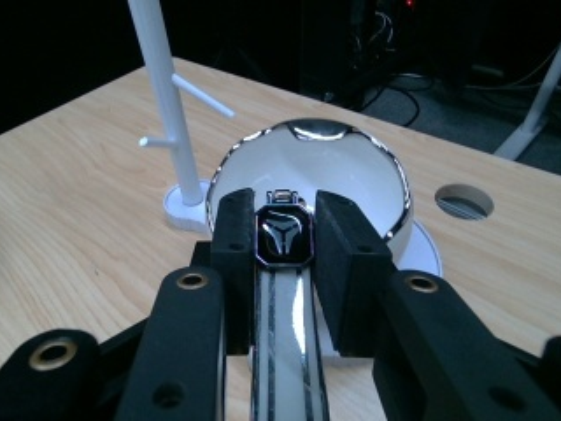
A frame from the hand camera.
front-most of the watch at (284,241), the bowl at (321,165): The watch.
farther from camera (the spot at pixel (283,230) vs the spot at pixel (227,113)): The spot at pixel (227,113).
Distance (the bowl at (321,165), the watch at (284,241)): 0.214 m.
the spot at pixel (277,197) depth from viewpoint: 0.115 m.
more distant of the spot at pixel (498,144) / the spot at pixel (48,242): The spot at pixel (498,144).
